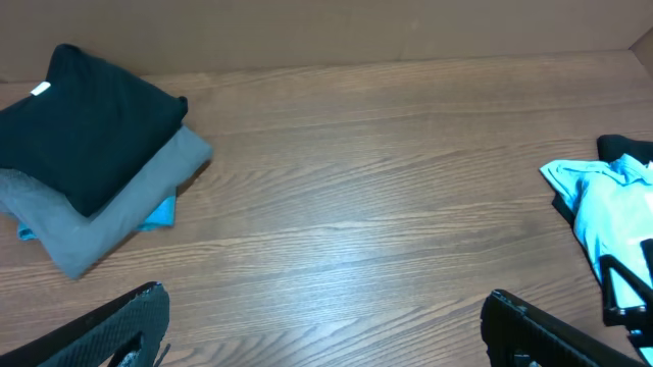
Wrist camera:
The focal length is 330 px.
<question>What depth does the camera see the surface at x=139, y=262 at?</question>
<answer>530 mm</answer>
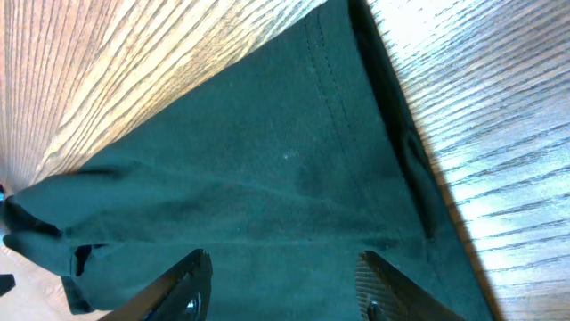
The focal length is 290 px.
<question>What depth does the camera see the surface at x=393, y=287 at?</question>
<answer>67 mm</answer>
